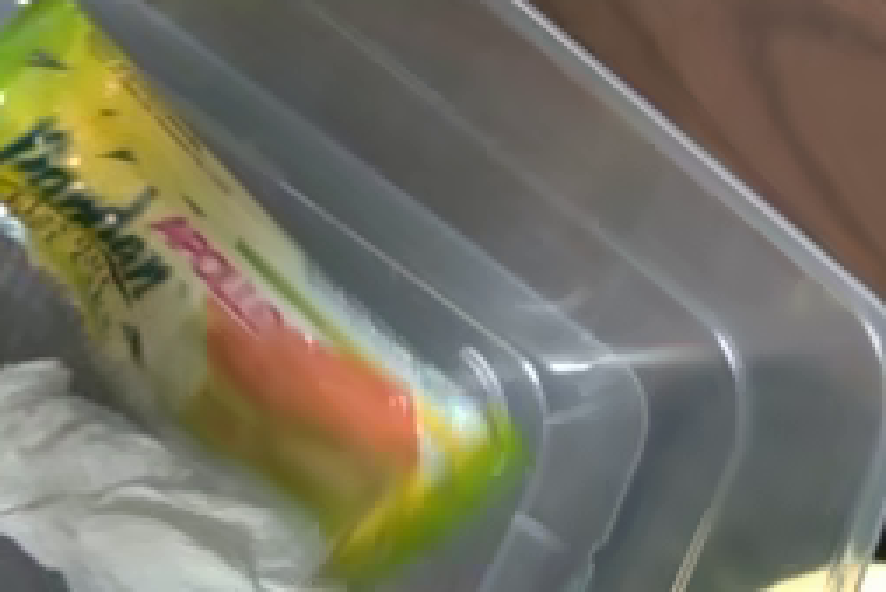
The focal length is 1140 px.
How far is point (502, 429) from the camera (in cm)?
24.2
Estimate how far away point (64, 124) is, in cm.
21.3
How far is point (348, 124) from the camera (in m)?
0.24
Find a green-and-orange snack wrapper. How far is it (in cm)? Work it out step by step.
Location: (239, 348)
Endpoints: (117, 388), (275, 224)
Apparent span = √((275 - 117)² + (388 - 224)²) = 228 px
Physical span ≈ 4.5 cm
Distance = focal length · physical span / apparent span = 1140 · 4.5 / 228 = 22.5 cm
